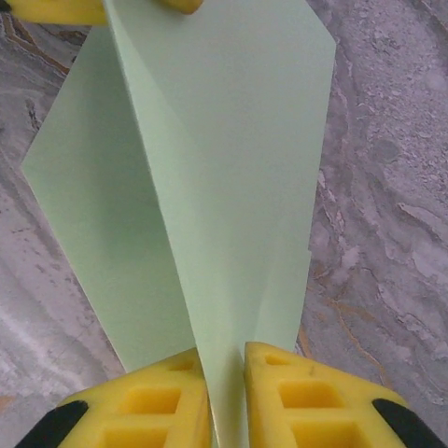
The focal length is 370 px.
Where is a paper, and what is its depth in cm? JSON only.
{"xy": [227, 83], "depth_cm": 13.1}
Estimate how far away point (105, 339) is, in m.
0.103
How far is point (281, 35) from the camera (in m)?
0.153
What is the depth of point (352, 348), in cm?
11.9
